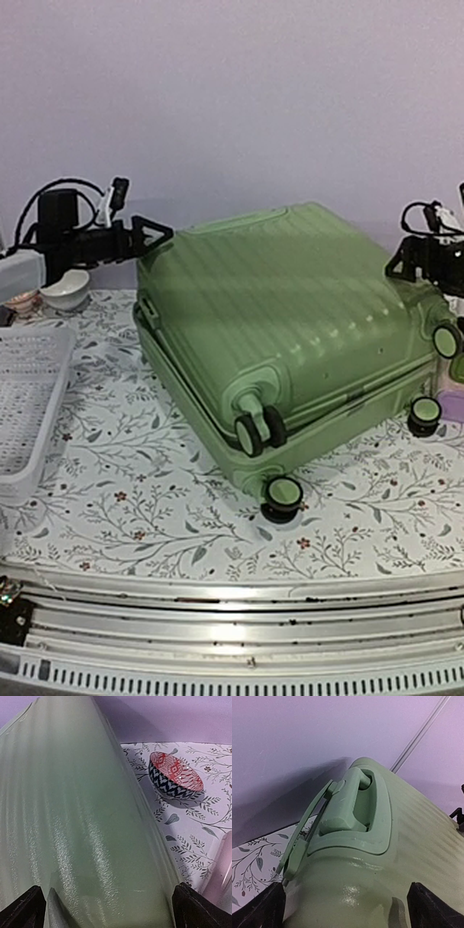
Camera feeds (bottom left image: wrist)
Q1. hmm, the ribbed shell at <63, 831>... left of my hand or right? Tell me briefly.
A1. left

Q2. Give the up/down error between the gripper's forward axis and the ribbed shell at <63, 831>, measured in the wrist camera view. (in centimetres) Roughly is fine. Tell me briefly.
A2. Looks like 3 centimeters up.

